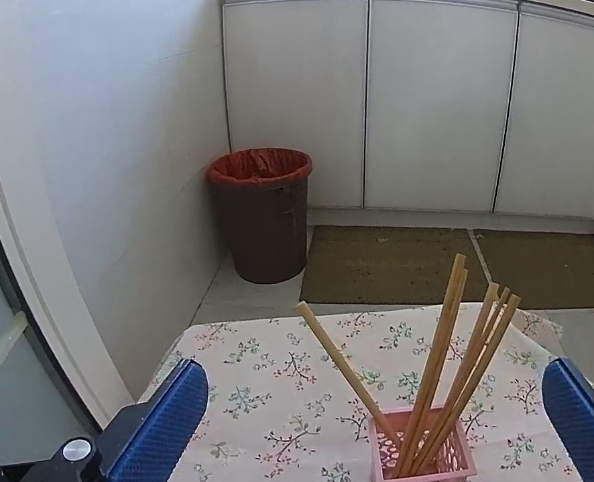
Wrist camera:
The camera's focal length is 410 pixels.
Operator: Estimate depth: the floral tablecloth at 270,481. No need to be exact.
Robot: 368 mm
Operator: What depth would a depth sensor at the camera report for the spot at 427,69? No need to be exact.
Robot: 997 mm
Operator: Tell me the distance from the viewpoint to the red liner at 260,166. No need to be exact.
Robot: 1143 mm
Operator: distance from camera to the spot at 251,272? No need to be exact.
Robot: 1104 mm
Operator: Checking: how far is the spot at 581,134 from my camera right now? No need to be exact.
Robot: 982 mm
